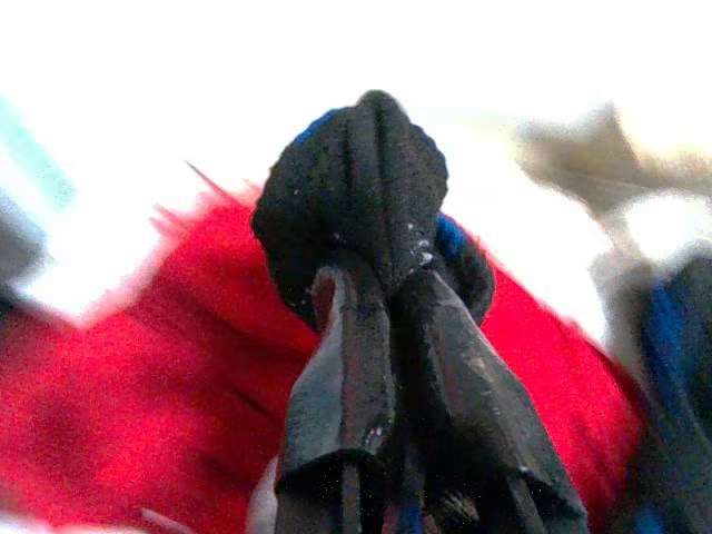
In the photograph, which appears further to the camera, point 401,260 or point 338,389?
point 401,260

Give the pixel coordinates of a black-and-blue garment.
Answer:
[356, 189]

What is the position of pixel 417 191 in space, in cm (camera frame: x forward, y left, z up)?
(10.5, -1.5, 1.6)

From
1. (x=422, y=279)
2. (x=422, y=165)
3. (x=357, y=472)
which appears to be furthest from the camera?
(x=422, y=165)

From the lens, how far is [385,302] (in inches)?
3.21

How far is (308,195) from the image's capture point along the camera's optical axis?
4.22 inches

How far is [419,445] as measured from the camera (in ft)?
0.206

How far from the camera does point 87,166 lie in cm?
31.3

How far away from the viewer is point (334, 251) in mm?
103

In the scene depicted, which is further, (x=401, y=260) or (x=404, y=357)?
(x=401, y=260)

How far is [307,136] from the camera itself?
118mm

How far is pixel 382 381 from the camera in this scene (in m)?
0.061

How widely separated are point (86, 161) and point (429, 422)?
1.085 ft

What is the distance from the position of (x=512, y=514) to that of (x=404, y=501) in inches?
0.62

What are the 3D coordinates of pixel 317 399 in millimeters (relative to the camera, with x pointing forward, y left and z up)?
(61, 5, -19)

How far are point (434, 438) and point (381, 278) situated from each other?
0.035m

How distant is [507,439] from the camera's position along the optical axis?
0.183 feet
